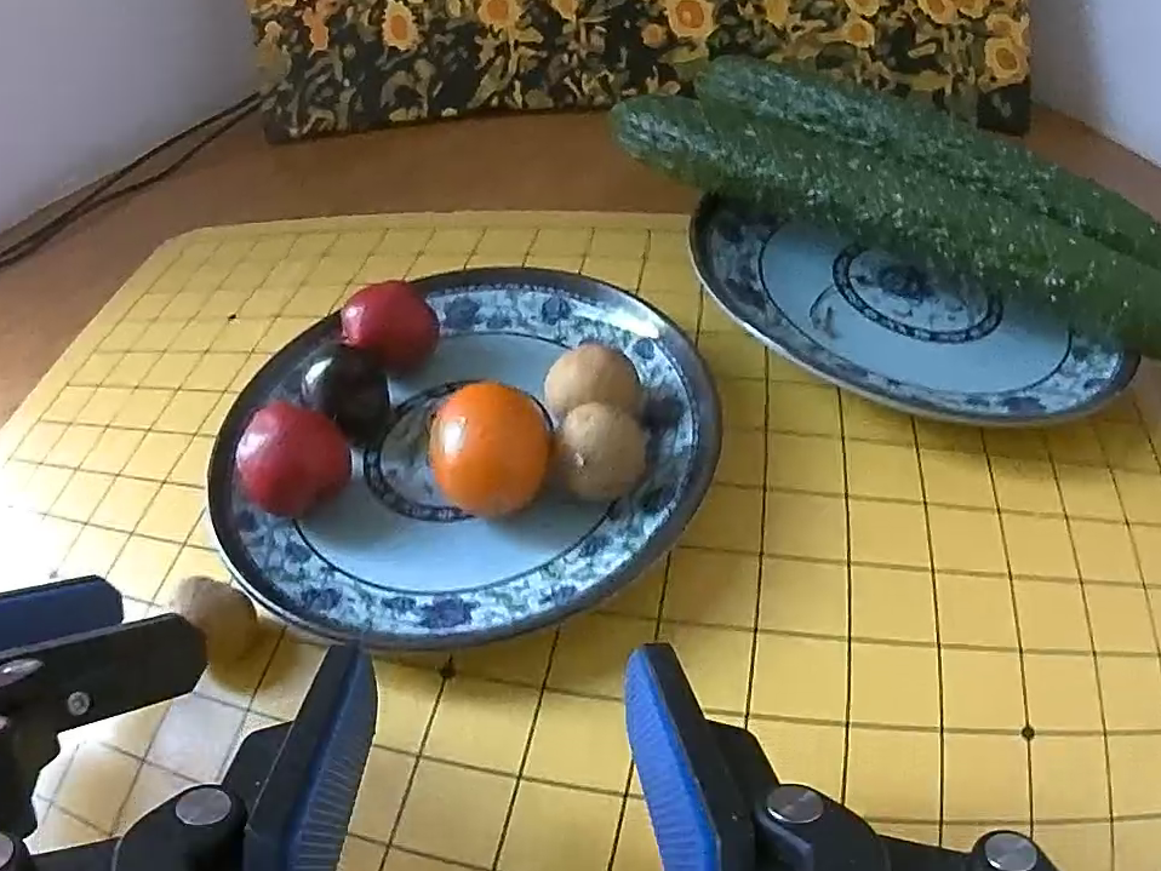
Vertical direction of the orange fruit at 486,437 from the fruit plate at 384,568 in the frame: up
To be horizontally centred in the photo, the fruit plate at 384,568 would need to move right.
